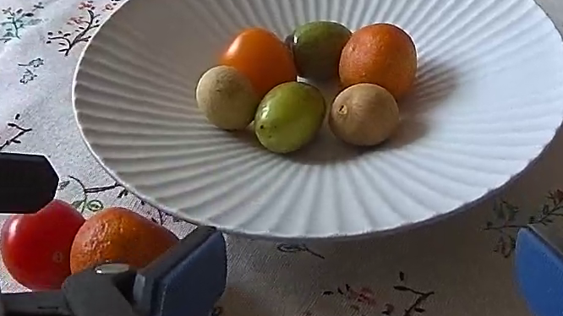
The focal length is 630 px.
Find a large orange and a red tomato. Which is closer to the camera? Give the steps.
Large orange: pixel (377, 55), depth ≈ 26.8 cm
Red tomato: pixel (35, 242), depth ≈ 19.6 cm
Depths: 19.6 < 26.8
Answer: red tomato
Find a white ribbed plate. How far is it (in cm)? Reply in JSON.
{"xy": [485, 105], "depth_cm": 25.8}
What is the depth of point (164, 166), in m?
0.221
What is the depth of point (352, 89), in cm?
25.9
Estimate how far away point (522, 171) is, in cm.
20.2
